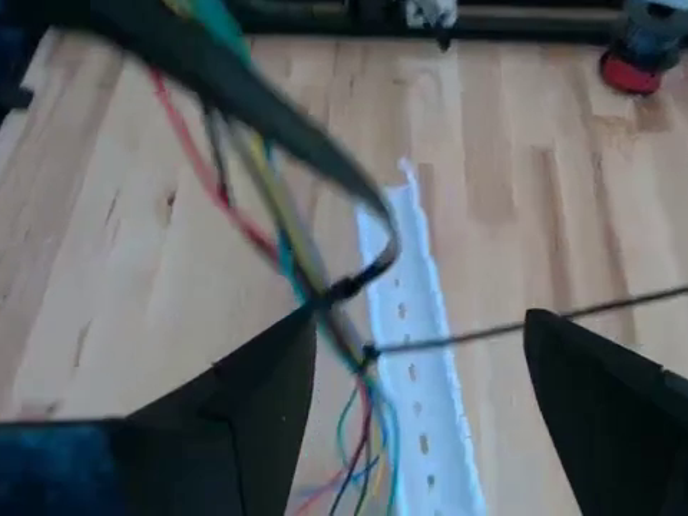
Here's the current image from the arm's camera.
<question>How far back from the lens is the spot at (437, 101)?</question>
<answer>442 mm</answer>
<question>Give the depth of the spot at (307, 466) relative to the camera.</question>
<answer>317 mm</answer>
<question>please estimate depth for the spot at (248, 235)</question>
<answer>401 mm</answer>
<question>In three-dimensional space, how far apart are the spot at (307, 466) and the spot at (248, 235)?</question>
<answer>189 mm</answer>
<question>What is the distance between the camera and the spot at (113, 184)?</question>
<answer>433 mm</answer>
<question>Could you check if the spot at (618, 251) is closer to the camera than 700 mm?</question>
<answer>yes</answer>
